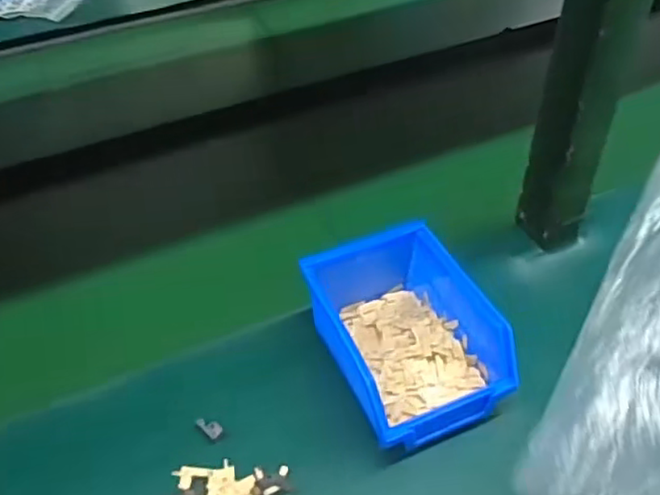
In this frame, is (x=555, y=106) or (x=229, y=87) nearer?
(x=555, y=106)

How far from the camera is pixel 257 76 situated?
1.118 m

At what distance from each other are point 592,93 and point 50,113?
863 millimetres

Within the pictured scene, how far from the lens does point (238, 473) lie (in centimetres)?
43.6

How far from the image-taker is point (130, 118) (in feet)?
3.607

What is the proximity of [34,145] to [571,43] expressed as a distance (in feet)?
2.860

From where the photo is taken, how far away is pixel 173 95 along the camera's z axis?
3.636 ft

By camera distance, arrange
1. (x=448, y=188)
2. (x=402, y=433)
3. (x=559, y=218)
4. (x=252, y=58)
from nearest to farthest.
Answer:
(x=402, y=433) → (x=559, y=218) → (x=448, y=188) → (x=252, y=58)

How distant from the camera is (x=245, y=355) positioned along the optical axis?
495 mm

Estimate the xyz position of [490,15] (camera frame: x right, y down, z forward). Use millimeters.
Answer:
(284, -411, 1137)

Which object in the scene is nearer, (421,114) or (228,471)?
(228,471)

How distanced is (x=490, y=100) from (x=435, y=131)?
9.5cm

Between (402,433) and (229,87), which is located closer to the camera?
(402,433)

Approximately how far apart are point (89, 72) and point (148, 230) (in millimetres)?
377

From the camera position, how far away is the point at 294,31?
3.589 ft

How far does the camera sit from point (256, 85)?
3.703 ft

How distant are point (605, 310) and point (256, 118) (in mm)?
606

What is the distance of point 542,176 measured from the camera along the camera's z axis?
0.535 m

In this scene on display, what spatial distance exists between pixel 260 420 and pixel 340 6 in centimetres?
83.4

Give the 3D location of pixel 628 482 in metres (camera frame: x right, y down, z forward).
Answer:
(0.192, 0.151, 0.413)

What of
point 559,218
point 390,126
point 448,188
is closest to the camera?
point 559,218

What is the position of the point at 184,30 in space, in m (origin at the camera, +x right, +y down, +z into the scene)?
(-0.240, -0.358, 1.057)

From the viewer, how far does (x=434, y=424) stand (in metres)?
0.429
